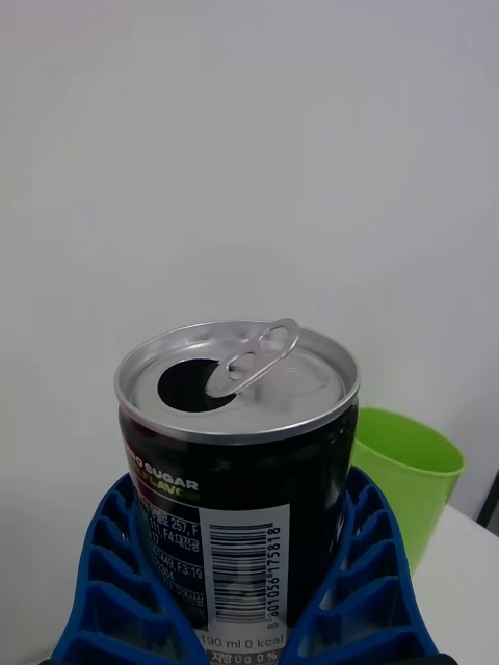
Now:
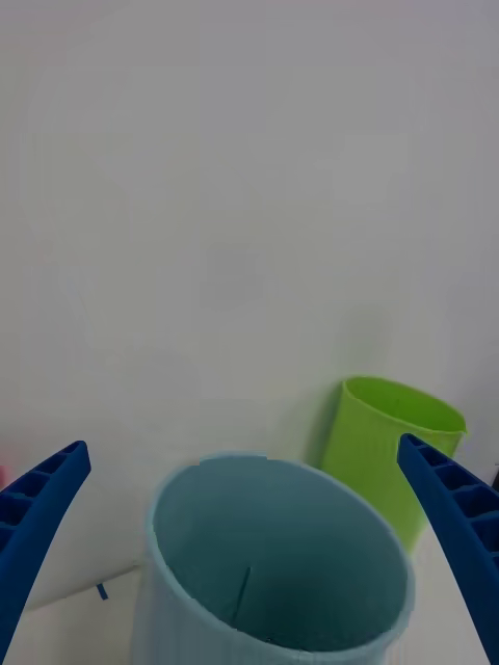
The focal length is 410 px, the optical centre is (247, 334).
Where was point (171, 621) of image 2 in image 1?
out of view
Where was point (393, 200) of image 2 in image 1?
[389, 228]
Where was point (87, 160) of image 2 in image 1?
[58, 209]
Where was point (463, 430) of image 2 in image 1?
[461, 468]
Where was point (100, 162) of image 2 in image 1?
[72, 210]
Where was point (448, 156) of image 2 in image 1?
[446, 181]
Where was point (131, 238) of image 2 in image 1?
[109, 287]
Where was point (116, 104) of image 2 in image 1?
[90, 147]
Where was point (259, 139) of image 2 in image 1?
[248, 175]
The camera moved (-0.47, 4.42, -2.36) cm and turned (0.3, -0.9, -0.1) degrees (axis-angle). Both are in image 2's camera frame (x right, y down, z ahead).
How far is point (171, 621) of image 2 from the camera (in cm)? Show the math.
Same point in image 1: out of view, so can't triangulate
Estimated depth ≈ 20.2 cm
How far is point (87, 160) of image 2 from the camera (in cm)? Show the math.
Same point in image 1: (58, 209)
Lens distortion: small
With the camera's turn undone = (58, 209) rotated by (-0.3, 0.9, 0.1) degrees = (66, 212)
Shift in y = 212 − 160 = 52 px
Pixels from centre = 212 − 334 = -122 px
Depth = (focal length × move down − pixels from centre × move ahead) / shift = (410 × 4.42 − (-122) × (-2.36)) / 52 = (1812.2 − 287.92) / 52 = 1524.28 / 52 = 29.3 cm
